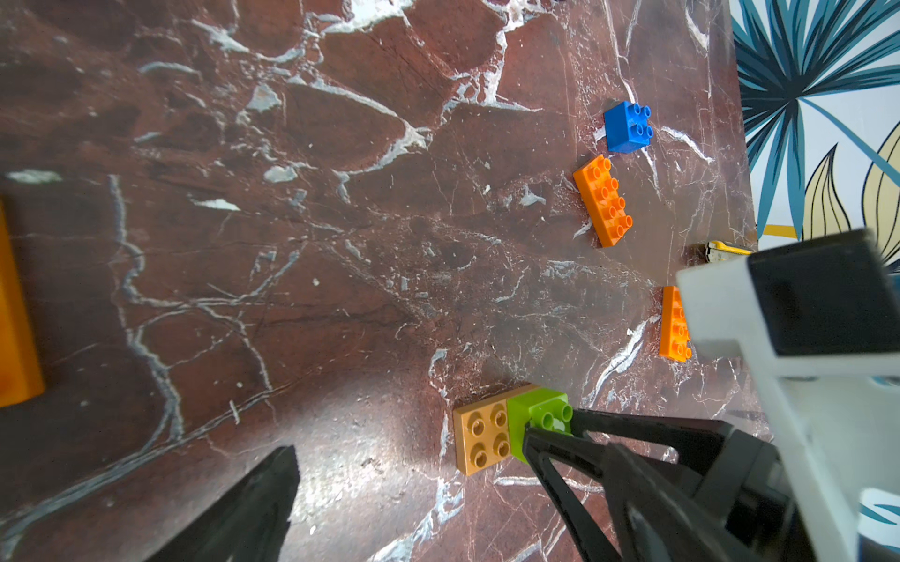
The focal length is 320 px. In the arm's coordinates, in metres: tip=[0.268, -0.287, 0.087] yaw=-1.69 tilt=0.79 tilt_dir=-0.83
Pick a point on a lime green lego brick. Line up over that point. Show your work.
Lime green lego brick: pixel (542, 408)
Where the gripper would land: (368, 402)
Error right in the image ~ 0.089 m
Error up in the image ~ -0.010 m
Image right, in the arm's axes = (cos(yaw), sin(yaw)) = (cos(-1.69), sin(-1.69)) = (-0.119, -0.993)
Image up, in the arm's axes = (-sin(yaw), cos(yaw)) = (0.993, -0.119)
Move = error right * image right + error up * image up = 0.089 * (-0.119, -0.993) + (-0.010) * (0.993, -0.119) = (-0.021, -0.087) m
New position = tip + move = (0.268, -0.287) + (-0.021, -0.087) = (0.247, -0.374) m
Length of the move = sqrt((-0.021)**2 + (-0.087)**2) = 0.089 m
Lined up to begin with (within 0.02 m)? 0.089 >= 0.02, so no
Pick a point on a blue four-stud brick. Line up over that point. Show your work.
Blue four-stud brick: pixel (629, 133)
Where the gripper would land: (368, 402)
Error right in the image ~ 0.208 m
Error up in the image ~ 0.179 m
Image right, in the arm's axes = (cos(yaw), sin(yaw)) = (cos(-1.69), sin(-1.69)) = (-0.119, -0.993)
Image up, in the arm's axes = (-sin(yaw), cos(yaw)) = (0.993, -0.119)
Move = error right * image right + error up * image up = 0.208 * (-0.119, -0.993) + 0.179 * (0.993, -0.119) = (0.153, -0.228) m
New position = tip + move = (0.268, -0.287) + (0.153, -0.228) = (0.421, -0.515) m
Length of the move = sqrt(0.153**2 + (-0.228)**2) = 0.275 m
Lined up to begin with (within 0.02 m)? 0.275 >= 0.02, so no
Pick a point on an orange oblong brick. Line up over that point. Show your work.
Orange oblong brick: pixel (598, 186)
Where the gripper would land: (368, 402)
Error right in the image ~ 0.177 m
Error up in the image ~ 0.134 m
Image right, in the arm's axes = (cos(yaw), sin(yaw)) = (cos(-1.69), sin(-1.69)) = (-0.119, -0.993)
Image up, in the arm's axes = (-sin(yaw), cos(yaw)) = (0.993, -0.119)
Move = error right * image right + error up * image up = 0.177 * (-0.119, -0.993) + 0.134 * (0.993, -0.119) = (0.112, -0.192) m
New position = tip + move = (0.268, -0.287) + (0.112, -0.192) = (0.380, -0.479) m
Length of the move = sqrt(0.112**2 + (-0.192)**2) = 0.222 m
Lined up to begin with (within 0.02 m)? 0.222 >= 0.02, so no
